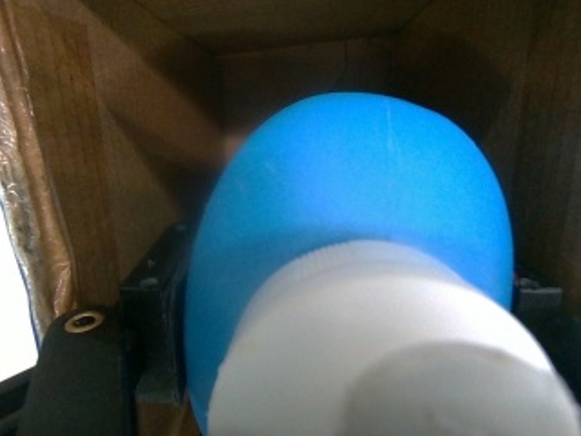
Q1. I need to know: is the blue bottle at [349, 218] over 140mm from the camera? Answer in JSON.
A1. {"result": false}

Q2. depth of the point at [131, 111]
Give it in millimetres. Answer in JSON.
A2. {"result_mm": 99}

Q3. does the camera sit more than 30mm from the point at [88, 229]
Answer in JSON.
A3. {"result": true}

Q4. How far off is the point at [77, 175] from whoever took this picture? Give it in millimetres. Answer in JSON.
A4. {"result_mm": 74}

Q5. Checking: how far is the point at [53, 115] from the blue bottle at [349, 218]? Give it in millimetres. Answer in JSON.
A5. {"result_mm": 55}

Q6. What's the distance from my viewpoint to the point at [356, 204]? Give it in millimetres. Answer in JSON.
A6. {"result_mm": 68}

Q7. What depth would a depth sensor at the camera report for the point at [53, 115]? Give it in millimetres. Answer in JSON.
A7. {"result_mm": 68}

